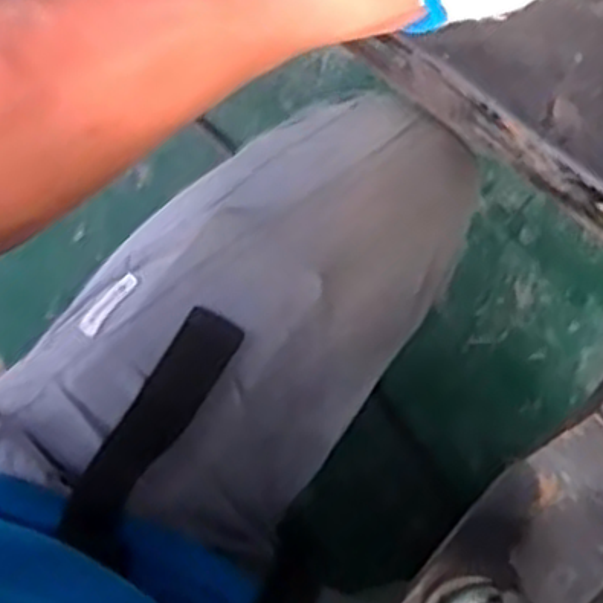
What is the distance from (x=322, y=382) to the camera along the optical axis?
0.60m

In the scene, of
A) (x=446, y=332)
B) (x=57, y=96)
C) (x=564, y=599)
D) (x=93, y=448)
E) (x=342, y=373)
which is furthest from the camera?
(x=446, y=332)

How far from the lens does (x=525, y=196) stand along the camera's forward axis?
0.91m

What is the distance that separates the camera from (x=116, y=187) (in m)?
0.92

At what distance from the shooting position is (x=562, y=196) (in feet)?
1.32

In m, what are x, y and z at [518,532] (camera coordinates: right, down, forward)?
(0.091, 0.096, 0.428)

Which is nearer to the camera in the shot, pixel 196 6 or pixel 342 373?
pixel 196 6

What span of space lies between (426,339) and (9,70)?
2.083ft

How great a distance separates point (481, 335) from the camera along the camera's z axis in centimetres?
89.5

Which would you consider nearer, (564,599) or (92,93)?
(92,93)

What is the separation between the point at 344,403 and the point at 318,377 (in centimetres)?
3.9

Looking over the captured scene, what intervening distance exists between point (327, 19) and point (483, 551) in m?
0.23

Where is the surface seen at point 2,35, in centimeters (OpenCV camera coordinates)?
(-9.0, -8.0, 30.6)

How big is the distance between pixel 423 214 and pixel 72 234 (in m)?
0.41

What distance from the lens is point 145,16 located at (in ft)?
1.02

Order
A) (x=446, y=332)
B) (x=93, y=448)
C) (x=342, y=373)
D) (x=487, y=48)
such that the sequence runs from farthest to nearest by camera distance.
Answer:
(x=446, y=332) → (x=342, y=373) → (x=93, y=448) → (x=487, y=48)

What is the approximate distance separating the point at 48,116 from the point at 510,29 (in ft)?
0.59

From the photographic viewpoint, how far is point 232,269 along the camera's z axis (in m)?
0.56

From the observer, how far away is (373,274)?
59.4 cm

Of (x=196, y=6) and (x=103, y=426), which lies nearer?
(x=196, y=6)

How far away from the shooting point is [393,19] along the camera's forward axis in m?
0.32

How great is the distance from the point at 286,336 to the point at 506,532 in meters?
0.18

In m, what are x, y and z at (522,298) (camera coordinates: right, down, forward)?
(0.197, -0.003, 0.899)
